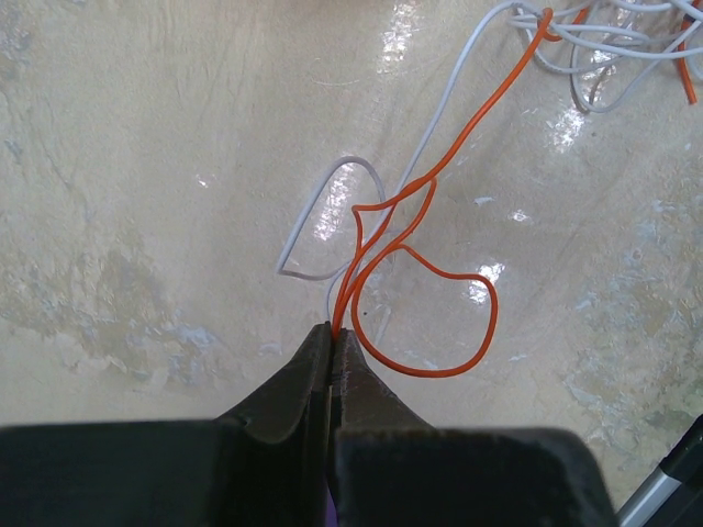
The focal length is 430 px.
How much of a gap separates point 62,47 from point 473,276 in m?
0.229

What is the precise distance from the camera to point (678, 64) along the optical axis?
0.544 feet

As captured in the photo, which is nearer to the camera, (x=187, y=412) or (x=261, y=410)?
(x=261, y=410)

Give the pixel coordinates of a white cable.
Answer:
(311, 208)

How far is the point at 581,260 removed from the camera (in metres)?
0.195

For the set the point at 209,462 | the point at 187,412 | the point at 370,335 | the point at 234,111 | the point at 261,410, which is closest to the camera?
the point at 209,462

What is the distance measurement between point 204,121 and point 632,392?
9.77 inches

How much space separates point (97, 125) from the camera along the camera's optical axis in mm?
216

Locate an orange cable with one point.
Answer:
(494,318)

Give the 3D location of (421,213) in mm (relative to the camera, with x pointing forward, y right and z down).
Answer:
(201, 29, -25)

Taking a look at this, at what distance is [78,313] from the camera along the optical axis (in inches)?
10.06

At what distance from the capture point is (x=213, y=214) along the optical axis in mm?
220

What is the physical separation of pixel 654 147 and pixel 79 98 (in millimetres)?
268

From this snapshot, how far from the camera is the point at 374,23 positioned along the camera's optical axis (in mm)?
180

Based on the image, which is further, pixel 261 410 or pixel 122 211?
pixel 122 211

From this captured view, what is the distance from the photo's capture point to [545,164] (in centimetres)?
18.5

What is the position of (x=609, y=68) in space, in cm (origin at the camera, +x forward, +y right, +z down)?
(17.0, 10.1, -8.0)

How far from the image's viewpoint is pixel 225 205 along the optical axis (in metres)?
0.217

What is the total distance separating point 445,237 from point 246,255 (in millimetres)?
102
